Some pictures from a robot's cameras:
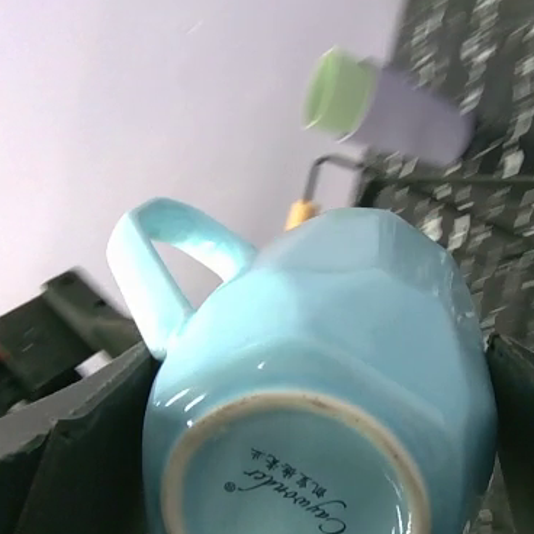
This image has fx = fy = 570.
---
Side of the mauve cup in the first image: right.
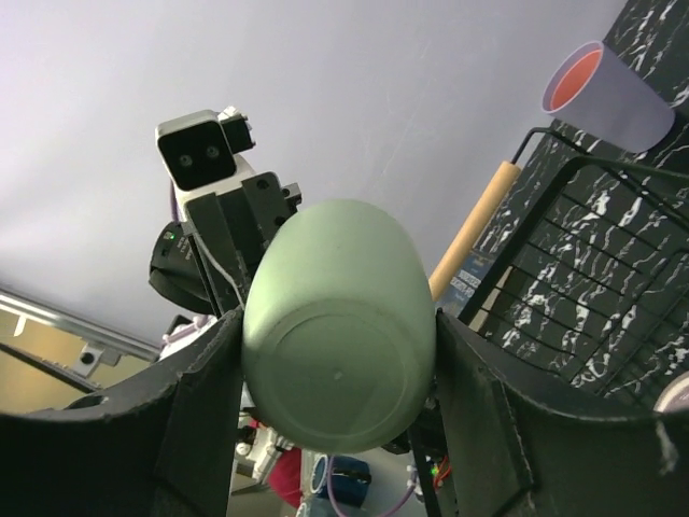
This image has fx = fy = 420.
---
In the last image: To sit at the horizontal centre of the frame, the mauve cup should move left.
